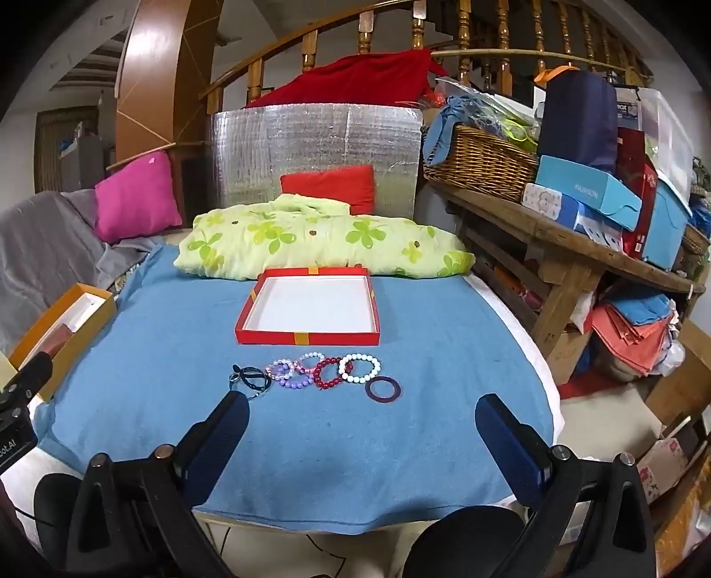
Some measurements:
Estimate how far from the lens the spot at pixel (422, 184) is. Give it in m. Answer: 1.174 m
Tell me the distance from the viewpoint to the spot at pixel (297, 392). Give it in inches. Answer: 15.4 in
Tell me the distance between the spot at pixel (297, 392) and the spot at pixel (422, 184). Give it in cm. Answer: 114.0 cm
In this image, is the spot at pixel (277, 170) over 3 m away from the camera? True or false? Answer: false
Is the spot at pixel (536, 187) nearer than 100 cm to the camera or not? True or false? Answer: true
